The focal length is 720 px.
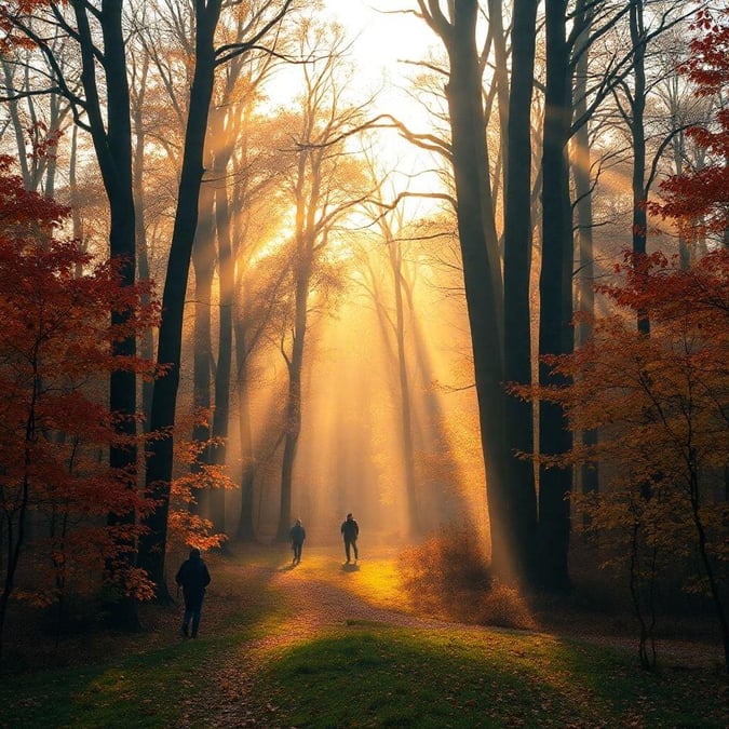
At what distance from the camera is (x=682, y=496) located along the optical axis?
34.4ft

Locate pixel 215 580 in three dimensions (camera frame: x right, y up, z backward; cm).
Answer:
(-365, -528, -1758)

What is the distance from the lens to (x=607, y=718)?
7.20 meters

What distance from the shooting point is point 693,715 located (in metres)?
7.17

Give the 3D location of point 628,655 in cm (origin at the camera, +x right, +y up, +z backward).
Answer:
(351, -387, -958)

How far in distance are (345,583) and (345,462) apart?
117ft

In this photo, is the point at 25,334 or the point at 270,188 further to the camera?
the point at 270,188

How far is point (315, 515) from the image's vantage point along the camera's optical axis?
48188mm

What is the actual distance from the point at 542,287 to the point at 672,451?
5308 mm

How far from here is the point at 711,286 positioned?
9.10 meters

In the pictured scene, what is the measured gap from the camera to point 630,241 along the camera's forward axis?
124 feet

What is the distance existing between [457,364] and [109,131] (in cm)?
2032

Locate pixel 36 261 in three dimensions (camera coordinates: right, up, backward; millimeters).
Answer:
(-4259, 1331, -9320)

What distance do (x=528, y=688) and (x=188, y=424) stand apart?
28.6 ft

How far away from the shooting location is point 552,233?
14438 millimetres

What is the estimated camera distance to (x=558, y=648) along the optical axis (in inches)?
387

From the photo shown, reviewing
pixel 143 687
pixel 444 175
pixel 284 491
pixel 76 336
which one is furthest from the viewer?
pixel 284 491

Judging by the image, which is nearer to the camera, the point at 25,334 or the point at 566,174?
the point at 25,334

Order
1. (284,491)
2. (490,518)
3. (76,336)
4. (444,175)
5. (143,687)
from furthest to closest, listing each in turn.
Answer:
(284,491)
(444,175)
(490,518)
(76,336)
(143,687)

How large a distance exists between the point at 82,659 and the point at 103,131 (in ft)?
28.6

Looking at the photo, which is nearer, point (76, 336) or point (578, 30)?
point (76, 336)

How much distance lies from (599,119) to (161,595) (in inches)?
752

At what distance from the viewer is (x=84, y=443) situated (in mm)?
11031
